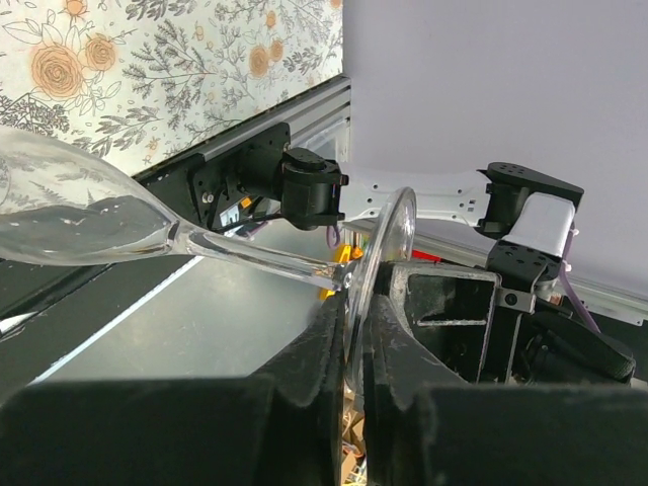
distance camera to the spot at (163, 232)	0.171 meters
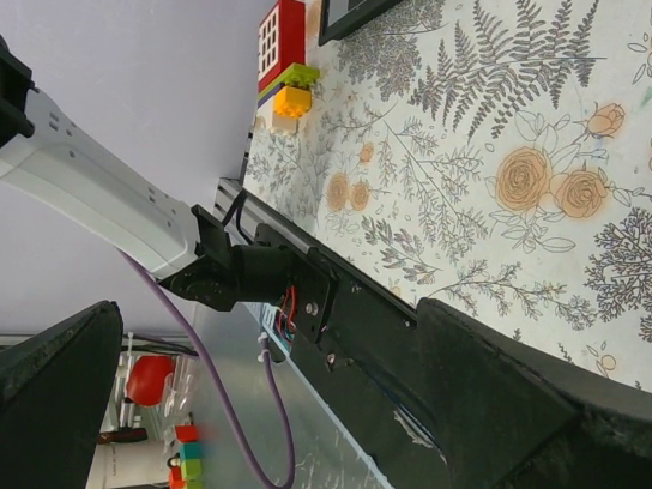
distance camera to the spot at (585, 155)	0.298 meters
